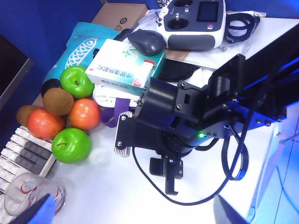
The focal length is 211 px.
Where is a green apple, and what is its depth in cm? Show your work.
Pixel: (71, 145)
Endpoints: (71, 127), (71, 163)
Size in pixels = 163 - 127 = 36 px
Actual size ~ 8.0 cm
Depth = focal length * actual size / size in pixels = 211 * 8.0 / 36 = 46.9 cm
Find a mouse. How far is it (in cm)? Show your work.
Pixel: (146, 42)
Endpoints: (138, 51), (155, 31)
Size in pixels = sqrt((155 - 138)**2 + (51 - 31)**2) = 26 px
Actual size ~ 5.5 cm
Depth = focal length * actual size / size in pixels = 211 * 5.5 / 26 = 44.6 cm
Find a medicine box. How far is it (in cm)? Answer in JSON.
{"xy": [125, 70], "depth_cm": 44.7}
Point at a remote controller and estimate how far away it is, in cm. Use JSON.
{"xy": [193, 21], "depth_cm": 47.0}
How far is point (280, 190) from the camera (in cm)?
98.6
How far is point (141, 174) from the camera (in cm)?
44.2
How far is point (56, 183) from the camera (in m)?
0.471
